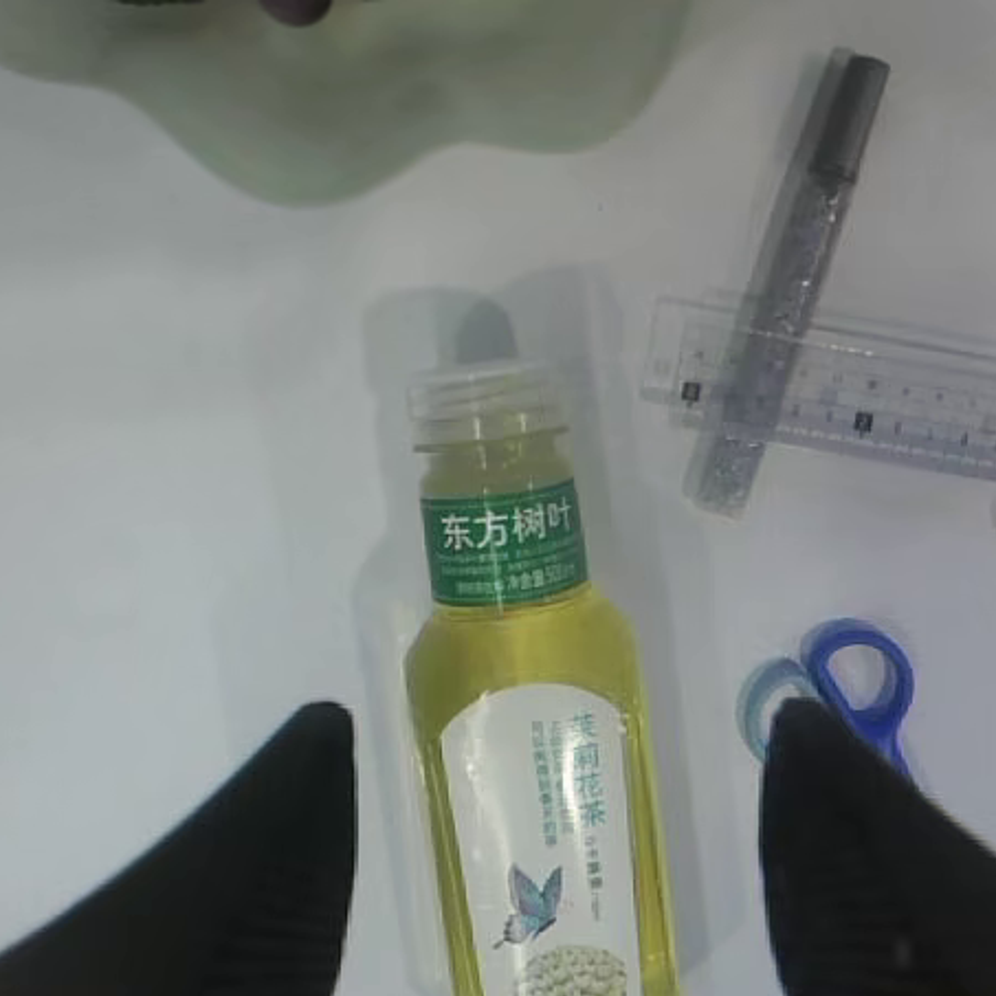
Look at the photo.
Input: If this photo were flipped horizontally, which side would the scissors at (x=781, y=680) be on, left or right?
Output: left
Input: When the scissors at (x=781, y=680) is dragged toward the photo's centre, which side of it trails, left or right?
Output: right
